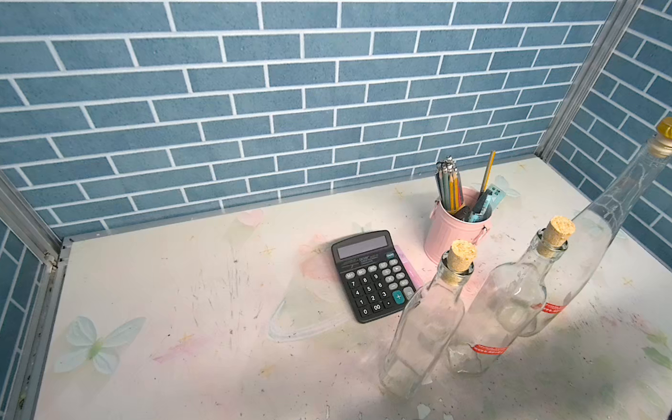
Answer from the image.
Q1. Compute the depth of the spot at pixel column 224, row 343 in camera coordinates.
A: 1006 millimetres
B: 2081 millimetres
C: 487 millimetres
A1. C

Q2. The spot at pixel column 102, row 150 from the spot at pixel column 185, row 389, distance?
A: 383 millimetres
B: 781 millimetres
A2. A

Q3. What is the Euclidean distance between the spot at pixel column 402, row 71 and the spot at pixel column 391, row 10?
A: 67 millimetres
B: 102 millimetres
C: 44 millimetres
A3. B

